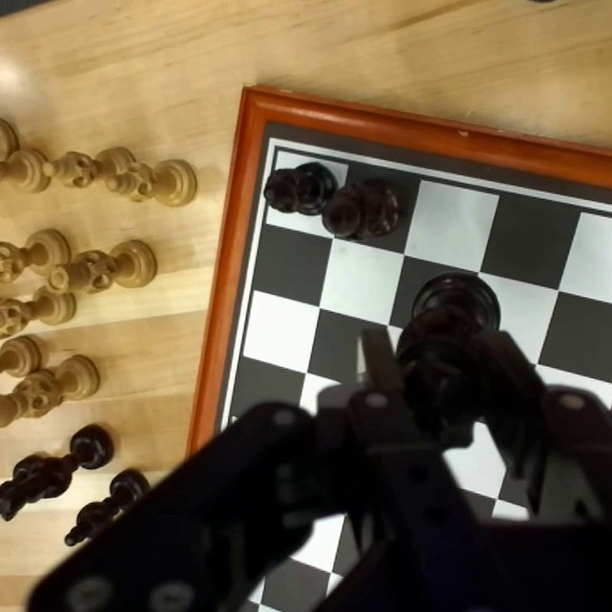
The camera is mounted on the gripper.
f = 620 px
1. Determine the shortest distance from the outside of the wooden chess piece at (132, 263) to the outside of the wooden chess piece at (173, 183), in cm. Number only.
3
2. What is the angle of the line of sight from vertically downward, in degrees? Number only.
21
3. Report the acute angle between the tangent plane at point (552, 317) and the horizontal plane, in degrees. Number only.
0
